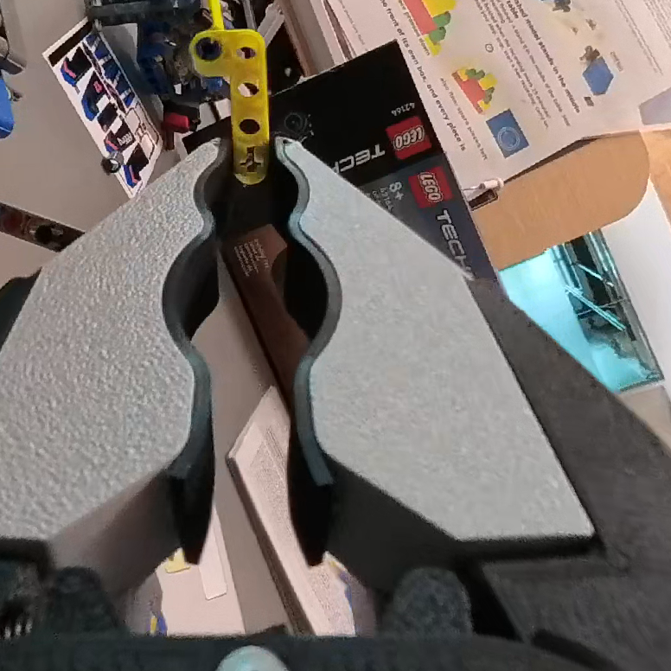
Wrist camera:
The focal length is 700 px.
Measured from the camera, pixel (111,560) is three inches away.
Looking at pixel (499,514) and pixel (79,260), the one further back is pixel (79,260).
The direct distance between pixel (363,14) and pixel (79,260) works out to eighteen inches.
